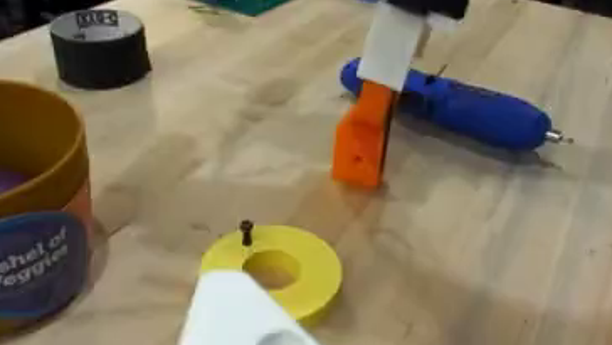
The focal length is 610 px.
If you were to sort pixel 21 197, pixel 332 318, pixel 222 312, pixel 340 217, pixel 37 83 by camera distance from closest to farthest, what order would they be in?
pixel 222 312 < pixel 21 197 < pixel 332 318 < pixel 340 217 < pixel 37 83

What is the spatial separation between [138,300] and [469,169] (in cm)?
29.3

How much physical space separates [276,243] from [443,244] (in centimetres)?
12.2

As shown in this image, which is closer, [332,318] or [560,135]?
[332,318]

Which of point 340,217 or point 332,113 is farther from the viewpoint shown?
point 332,113

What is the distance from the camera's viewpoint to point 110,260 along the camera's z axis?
0.42m

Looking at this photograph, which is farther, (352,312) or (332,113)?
(332,113)

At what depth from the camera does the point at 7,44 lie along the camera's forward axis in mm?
684

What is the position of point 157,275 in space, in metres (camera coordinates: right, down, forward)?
(-0.096, 0.067, 0.404)

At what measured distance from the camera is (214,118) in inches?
22.77

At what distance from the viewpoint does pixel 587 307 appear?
1.277 feet

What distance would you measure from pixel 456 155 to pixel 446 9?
190 mm

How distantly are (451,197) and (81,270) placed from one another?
27.7 cm

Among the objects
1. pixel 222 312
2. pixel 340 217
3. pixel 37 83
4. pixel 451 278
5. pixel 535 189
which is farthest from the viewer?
pixel 37 83

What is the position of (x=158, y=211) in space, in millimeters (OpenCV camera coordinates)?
(-107, 29, 461)

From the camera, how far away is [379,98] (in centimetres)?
44.7

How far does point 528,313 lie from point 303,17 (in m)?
0.54

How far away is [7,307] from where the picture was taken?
13.45 inches

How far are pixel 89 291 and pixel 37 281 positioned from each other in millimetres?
49

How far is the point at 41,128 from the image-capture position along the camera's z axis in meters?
0.41

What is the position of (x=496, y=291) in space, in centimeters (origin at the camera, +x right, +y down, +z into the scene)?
(12.8, 8.0, 39.9)

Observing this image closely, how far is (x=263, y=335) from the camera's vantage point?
13.8 cm

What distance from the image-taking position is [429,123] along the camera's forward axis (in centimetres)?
58.8
